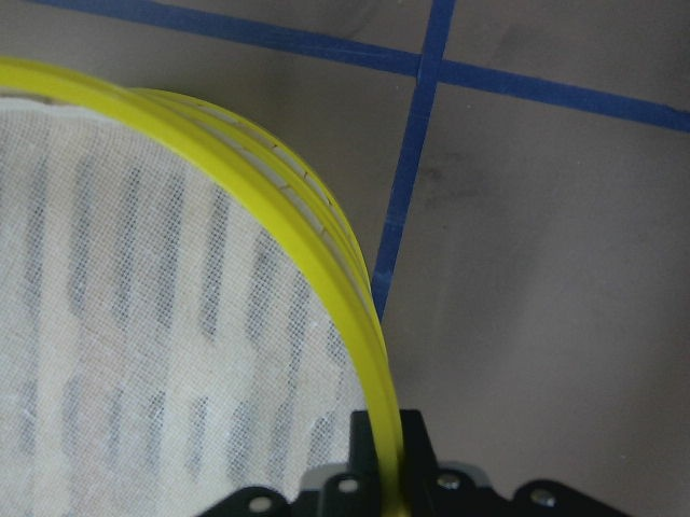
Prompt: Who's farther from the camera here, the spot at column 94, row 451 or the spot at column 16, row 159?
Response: The spot at column 94, row 451 sits farther back.

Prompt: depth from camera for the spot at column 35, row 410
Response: 17.5 cm.

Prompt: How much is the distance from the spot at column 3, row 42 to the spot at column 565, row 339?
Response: I get 31.1 cm.

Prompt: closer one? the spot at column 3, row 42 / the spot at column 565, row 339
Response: That's the spot at column 3, row 42.

